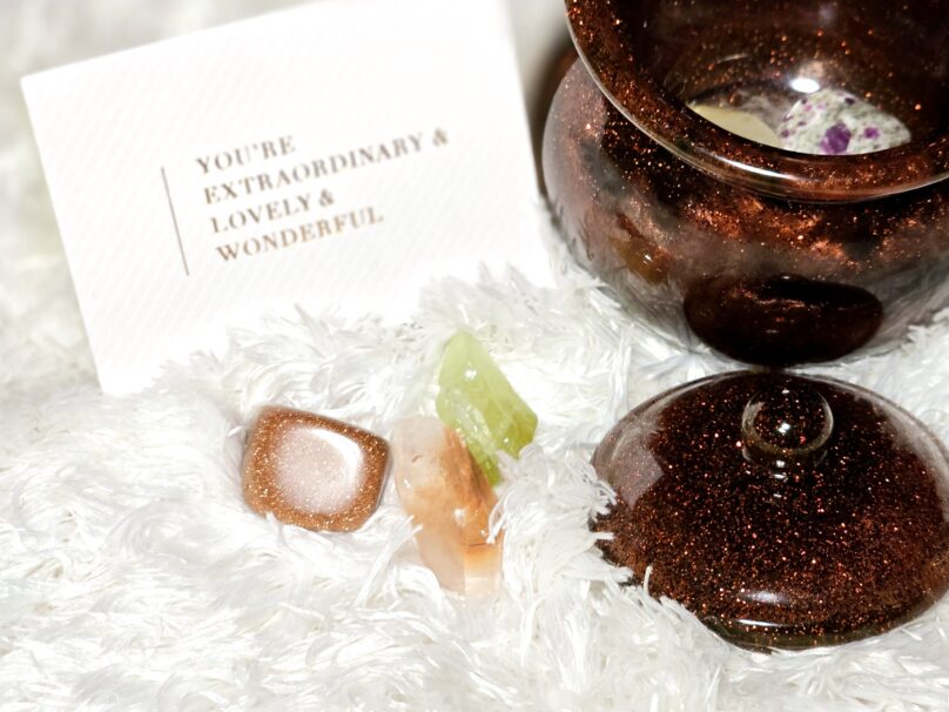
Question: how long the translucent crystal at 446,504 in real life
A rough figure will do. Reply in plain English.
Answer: Maybe 0.03 metres.

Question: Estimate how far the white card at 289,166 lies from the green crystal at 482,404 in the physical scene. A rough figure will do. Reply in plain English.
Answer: They're about 0.06 metres apart.

